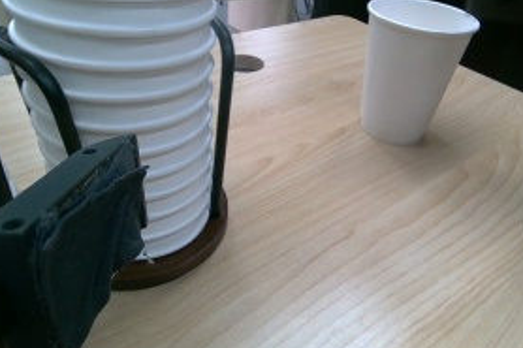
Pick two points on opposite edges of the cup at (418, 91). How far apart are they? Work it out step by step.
Real size ≈ 12.5 cm
Edge pixels: (415, 141), (424, 0)
Apparent size = √((424 - 415)² + (141 - 0)²) = 141 px
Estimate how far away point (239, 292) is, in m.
0.228
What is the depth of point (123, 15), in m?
0.150
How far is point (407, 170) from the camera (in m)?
0.336
